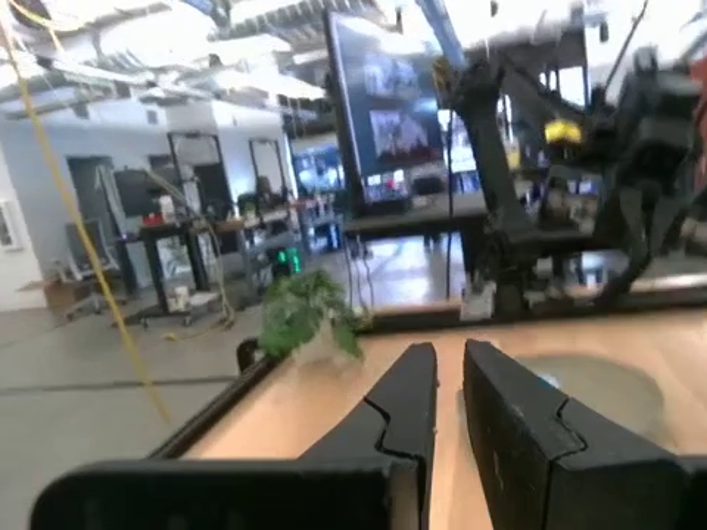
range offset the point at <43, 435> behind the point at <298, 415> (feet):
6.4
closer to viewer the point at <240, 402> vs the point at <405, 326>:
point at <240, 402>
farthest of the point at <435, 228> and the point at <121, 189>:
point at <121, 189>
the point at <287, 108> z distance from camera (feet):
16.0
